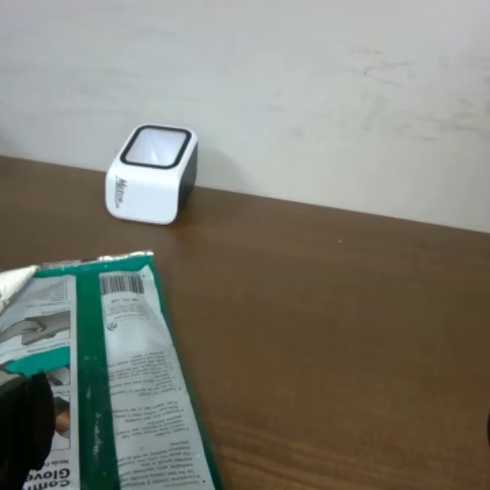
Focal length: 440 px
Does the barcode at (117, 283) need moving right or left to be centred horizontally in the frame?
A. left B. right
B
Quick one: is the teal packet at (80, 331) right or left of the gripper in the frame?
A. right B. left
B
